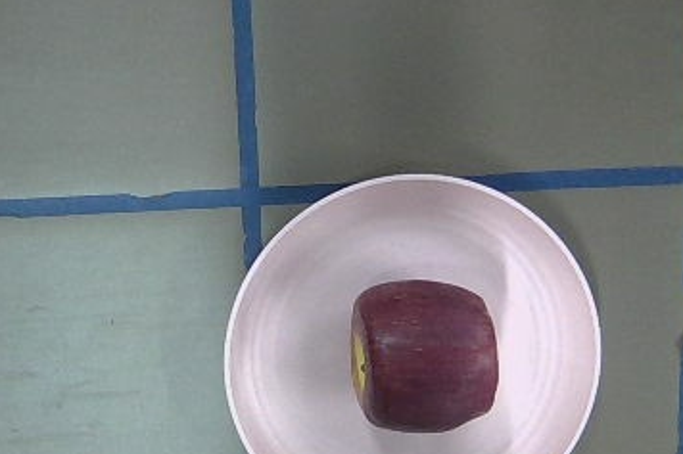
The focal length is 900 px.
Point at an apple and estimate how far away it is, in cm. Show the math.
Location: (424, 355)
Opposite edges: (424, 280), (424, 431)
Size in pixels = 431 - 280 = 151 px
Real size ≈ 7.3 cm
Distance from the camera = focal length * real size / size in pixels = 900 * 7.3 / 151 = 43.5 cm
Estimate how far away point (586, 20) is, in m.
0.462
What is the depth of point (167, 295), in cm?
48.4
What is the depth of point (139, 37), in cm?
45.8
